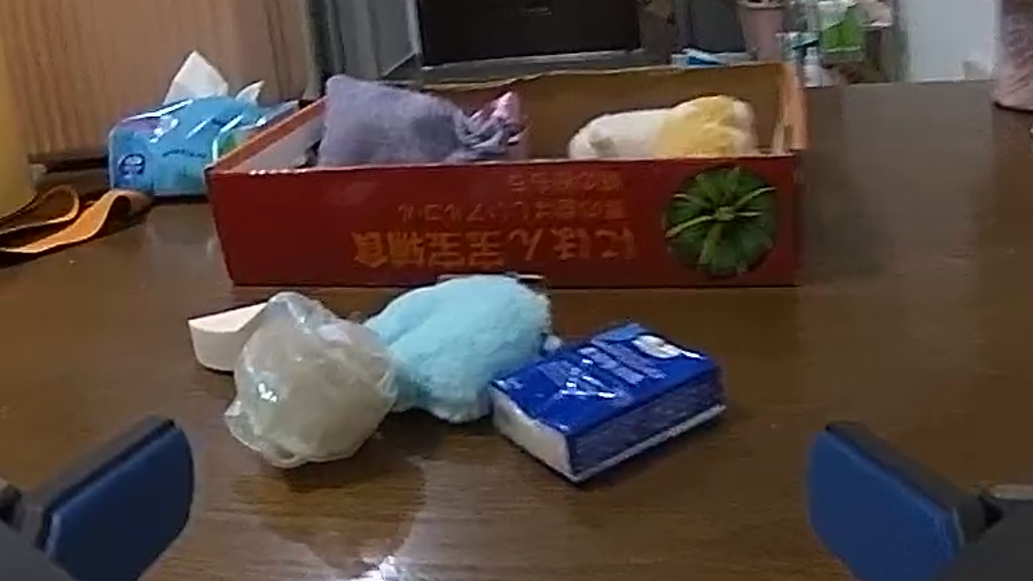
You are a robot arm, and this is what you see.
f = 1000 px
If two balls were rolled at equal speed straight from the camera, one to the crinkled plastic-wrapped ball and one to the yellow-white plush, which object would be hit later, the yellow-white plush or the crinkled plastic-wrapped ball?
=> the yellow-white plush
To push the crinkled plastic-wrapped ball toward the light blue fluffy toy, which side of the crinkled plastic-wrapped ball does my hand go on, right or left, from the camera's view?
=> left
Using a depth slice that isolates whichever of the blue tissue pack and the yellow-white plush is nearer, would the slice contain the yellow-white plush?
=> no
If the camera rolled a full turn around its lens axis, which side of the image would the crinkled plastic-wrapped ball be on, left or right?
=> left
